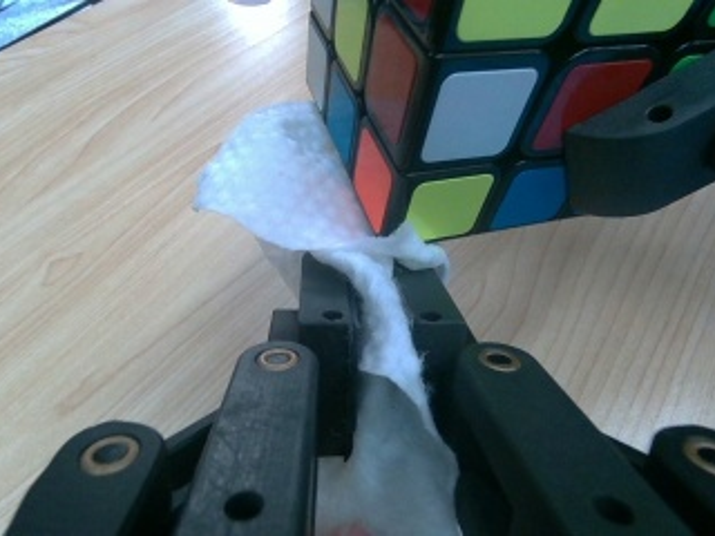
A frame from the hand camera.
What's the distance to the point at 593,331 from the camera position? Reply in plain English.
Roughly 199 millimeters from the viewpoint.
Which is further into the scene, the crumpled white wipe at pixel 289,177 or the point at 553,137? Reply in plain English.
I think the crumpled white wipe at pixel 289,177.
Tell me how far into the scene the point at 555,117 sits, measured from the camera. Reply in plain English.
That's 75 millimeters.
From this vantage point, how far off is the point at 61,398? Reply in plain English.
I'd say 173 millimeters.
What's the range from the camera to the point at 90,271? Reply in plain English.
It's 207 millimeters away.
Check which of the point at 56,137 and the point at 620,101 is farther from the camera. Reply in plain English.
Looks like the point at 56,137.
